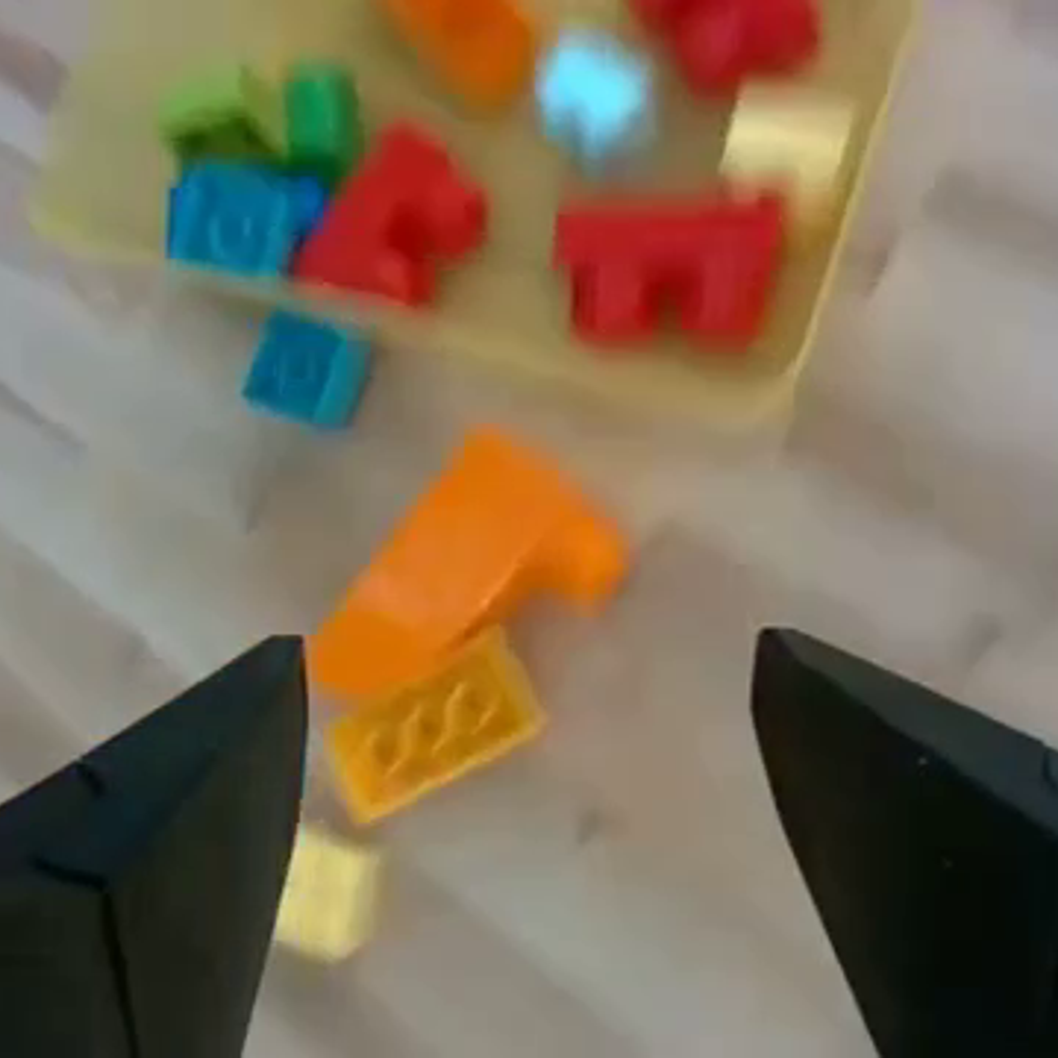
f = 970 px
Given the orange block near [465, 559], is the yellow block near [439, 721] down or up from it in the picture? Down.
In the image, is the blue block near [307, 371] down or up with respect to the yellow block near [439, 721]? Up.
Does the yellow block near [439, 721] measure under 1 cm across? No.
